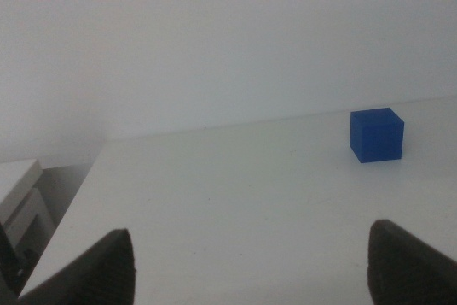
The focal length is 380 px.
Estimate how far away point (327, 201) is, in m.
0.436
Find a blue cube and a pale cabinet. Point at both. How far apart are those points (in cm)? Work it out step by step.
Blue cube: at (376, 135), depth ≈ 47.6 cm
Pale cabinet: at (3, 205), depth ≈ 52.8 cm
Gap in the image plane ≈ 49.9 cm
Depth gap = 52.8 − 47.6 = 5.2 cm
Straight-line distance = √(gap in the image plane² + depth gap²) = √(49.9² + 5.2²) = 50.2 cm
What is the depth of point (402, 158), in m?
0.498
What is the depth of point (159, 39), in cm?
59.2
